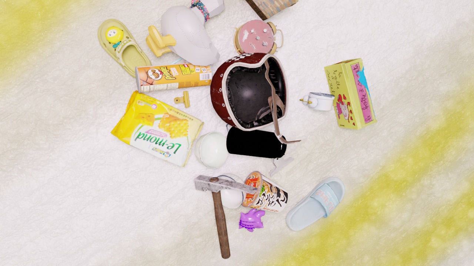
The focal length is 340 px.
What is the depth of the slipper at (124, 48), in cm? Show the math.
Opposite edges: (98, 28), (135, 77)
Real size parallel to the image plane ≈ 17.6 cm
Size in the image = sqrt((135 - 98)^2 + (77 - 28)^2) = 61 px
Depth = focal length * real size / size in the image = 340 * 17.6 / 61 = 98.1 cm
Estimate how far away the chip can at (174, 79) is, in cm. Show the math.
Opposite edges: (136, 80), (212, 74)
Real size parallel to the image plane ≈ 22.6 cm
Size in the image = sqrt((212 - 136)^2 + (80 - 74)^2) = 76 px
Depth = focal length * real size / size in the image = 340 * 22.6 / 76 = 101.1 cm
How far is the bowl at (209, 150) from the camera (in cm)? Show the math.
Opposite edges: (213, 131), (213, 168)
Real size parallel to the image plane ≈ 11.6 cm
Size in the image = 168 - 131 = 37 px
Depth = focal length * real size / size in the image = 340 * 11.6 / 37 = 106.6 cm
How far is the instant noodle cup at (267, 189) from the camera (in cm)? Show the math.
Opposite edges: (243, 200), (287, 200)
Real size parallel to the image plane ≈ 14.7 cm
Size in the image = 287 - 243 = 44 px
Depth = focal length * real size / size in the image = 340 * 14.7 / 44 = 113.6 cm
